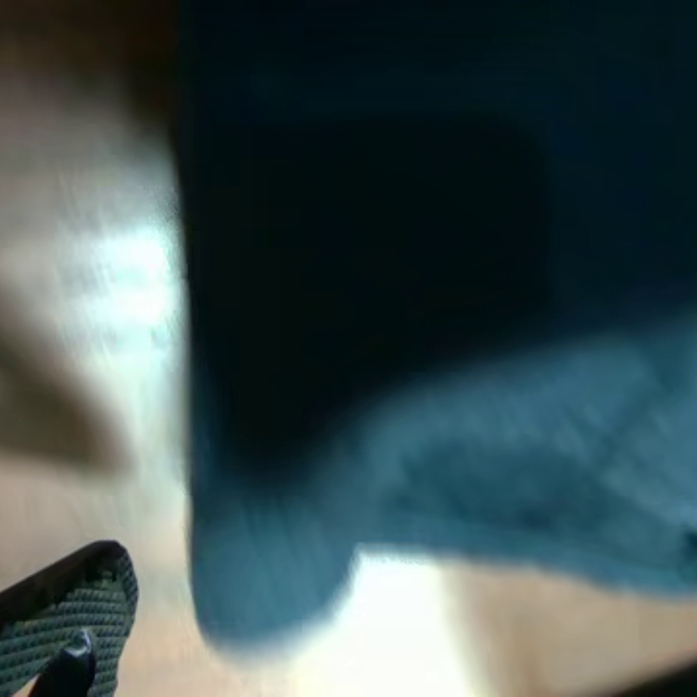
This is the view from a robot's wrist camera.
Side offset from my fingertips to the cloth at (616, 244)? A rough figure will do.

right 3 centimetres

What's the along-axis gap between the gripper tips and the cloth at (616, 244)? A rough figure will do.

about 4 centimetres

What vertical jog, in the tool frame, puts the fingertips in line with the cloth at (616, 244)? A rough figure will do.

up 4 centimetres

